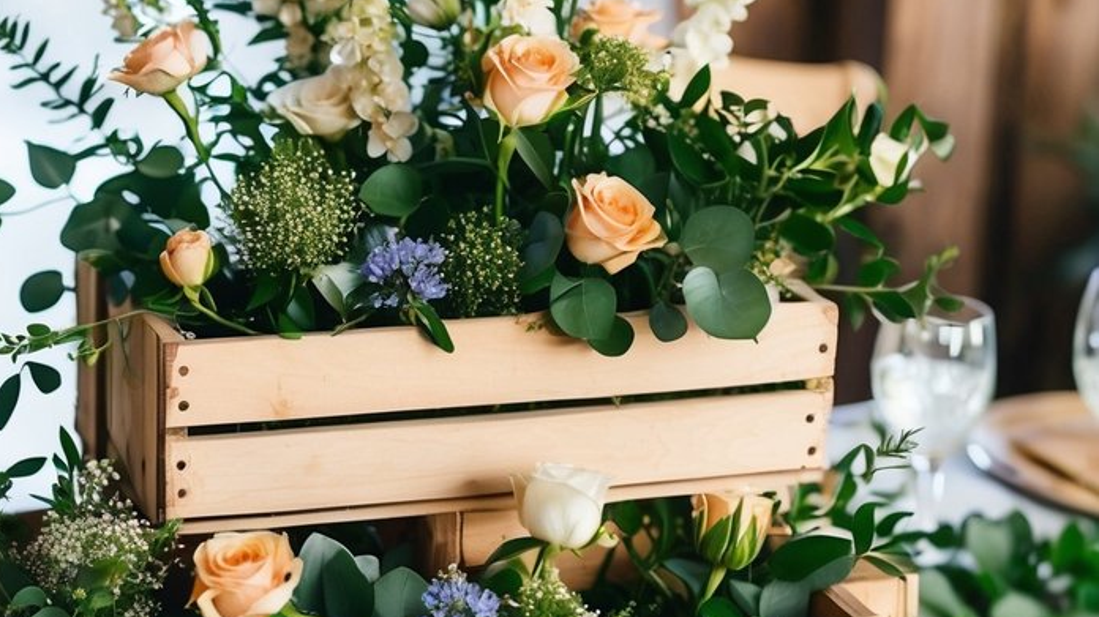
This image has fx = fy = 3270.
Along the viewing axis, the wine glass near 935,387 lies beyond the top wooden crate near 450,417 by 0.52 m.
From the lens, point 438,123 is about 1.60 m away.
The camera sees point 343,299 at a depth of 1.51 m.
The range from the camera to point 348,295 is 1.51 m.
In camera coordinates, the floral arrangement near 433,123 has a depth of 1.60 m.
In this image, the depth of point 326,193 is roughly 1.51 m.
The Euclidean distance from the top wooden crate near 450,417 to the wine glass near 935,387 measures 0.60 m.
